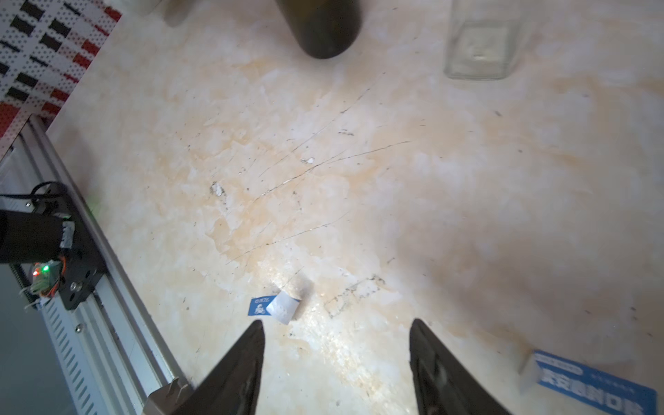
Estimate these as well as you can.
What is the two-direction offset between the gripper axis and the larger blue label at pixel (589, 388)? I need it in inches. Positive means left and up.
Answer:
[-6.3, -3.0]
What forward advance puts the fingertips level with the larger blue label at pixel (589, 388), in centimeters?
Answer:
2.2
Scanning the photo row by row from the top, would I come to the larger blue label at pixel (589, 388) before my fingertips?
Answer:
no
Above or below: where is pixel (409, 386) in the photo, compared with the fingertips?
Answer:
below
